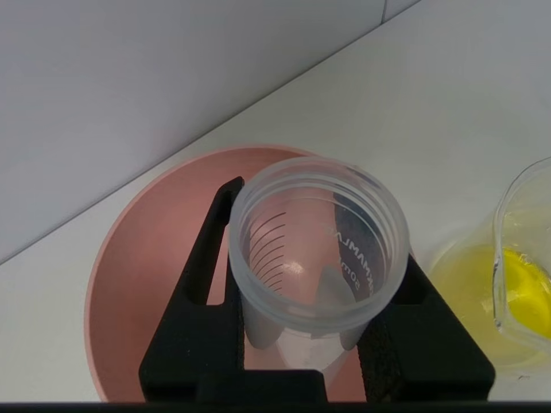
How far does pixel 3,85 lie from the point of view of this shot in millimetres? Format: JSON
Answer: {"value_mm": 169}
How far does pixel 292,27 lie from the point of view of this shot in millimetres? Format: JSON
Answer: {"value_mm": 260}
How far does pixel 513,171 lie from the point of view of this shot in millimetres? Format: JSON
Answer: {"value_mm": 259}
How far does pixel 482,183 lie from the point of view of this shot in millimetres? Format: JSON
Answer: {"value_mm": 258}
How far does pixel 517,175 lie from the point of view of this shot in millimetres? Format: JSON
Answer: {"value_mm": 258}
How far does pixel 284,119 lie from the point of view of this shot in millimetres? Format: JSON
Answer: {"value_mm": 291}
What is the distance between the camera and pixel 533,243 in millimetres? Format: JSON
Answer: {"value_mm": 240}
